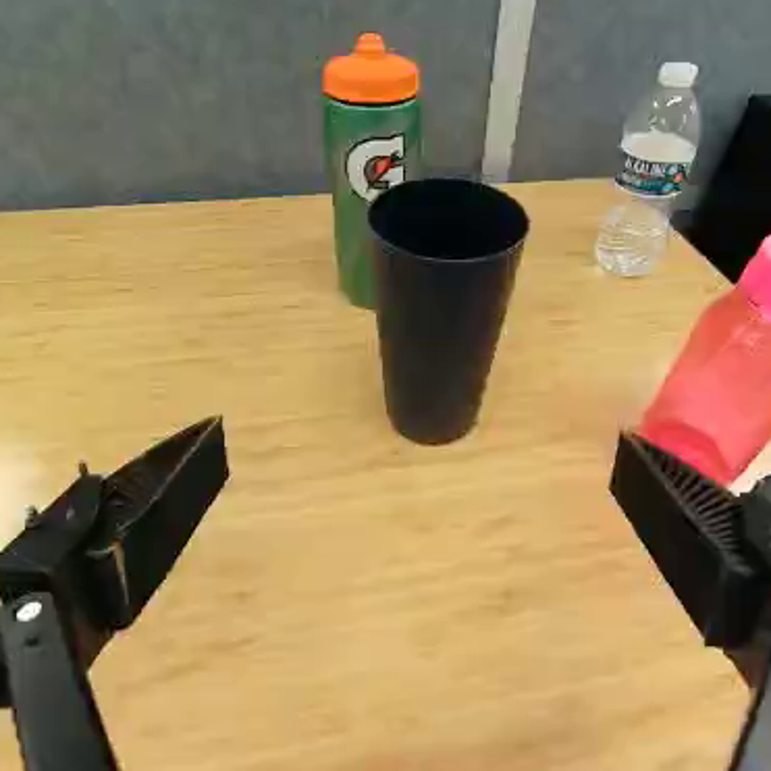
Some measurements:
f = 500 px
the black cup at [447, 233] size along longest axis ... 178 millimeters
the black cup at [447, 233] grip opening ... 74 millimeters
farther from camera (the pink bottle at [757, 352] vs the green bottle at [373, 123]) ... the green bottle
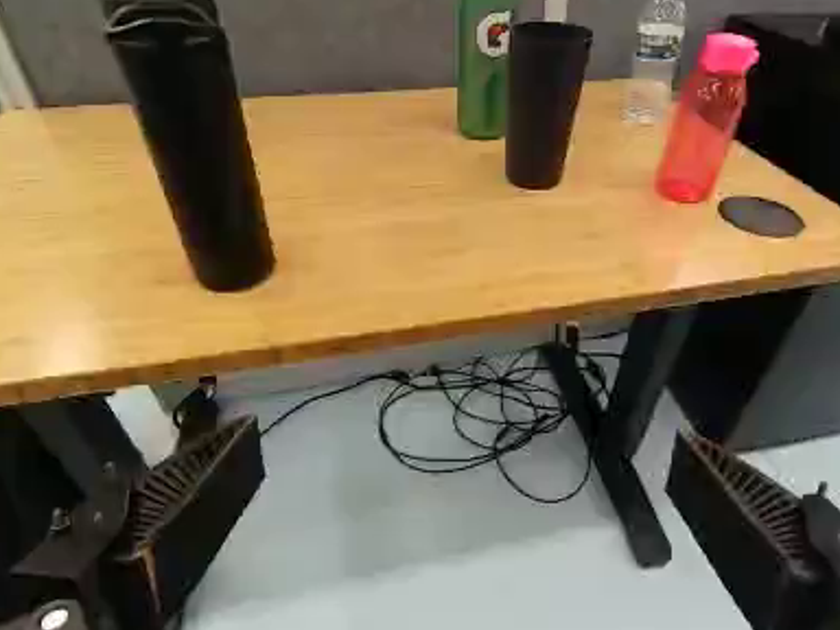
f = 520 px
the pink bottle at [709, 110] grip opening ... 65 millimeters
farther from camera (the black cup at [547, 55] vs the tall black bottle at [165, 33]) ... the black cup
